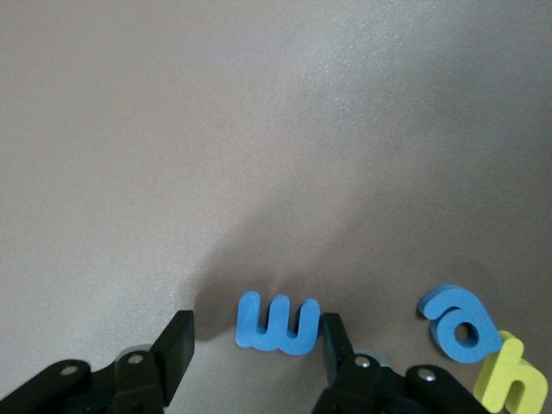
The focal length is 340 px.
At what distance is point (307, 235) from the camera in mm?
153

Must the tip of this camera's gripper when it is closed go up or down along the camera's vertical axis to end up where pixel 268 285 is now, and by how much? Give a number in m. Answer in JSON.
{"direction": "up", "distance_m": 0.027}

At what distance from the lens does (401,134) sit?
14.7 centimetres

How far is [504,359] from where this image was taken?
0.456 feet

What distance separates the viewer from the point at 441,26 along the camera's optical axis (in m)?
0.145

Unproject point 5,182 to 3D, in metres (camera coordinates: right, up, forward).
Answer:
(-0.138, 0.014, 0.167)

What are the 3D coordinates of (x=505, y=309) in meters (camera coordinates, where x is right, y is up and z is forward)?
(0.099, -0.043, 0.145)

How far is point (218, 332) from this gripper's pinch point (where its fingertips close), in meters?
0.020

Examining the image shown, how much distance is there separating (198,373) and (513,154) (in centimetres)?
17.4

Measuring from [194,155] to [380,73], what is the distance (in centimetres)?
9.2

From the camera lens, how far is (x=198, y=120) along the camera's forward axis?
15.7 centimetres

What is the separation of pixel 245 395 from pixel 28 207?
0.142 m

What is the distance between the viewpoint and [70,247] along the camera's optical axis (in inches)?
6.48

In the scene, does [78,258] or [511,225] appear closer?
[511,225]

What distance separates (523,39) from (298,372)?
177 millimetres

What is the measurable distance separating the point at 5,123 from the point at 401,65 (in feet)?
0.634

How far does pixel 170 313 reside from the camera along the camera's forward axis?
0.526 feet

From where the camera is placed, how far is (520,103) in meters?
0.142

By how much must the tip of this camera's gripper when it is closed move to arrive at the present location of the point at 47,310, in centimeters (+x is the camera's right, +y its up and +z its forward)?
(-10.6, 1.2, 0.2)

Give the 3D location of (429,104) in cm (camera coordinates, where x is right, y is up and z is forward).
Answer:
(6.6, 4.7, 14.6)

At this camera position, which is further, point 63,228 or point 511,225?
point 63,228

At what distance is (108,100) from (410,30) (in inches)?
5.67

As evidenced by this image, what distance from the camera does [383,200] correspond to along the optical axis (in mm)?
149

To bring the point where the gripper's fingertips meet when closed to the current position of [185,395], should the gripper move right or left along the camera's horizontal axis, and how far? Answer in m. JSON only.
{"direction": "left", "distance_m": 0.035}
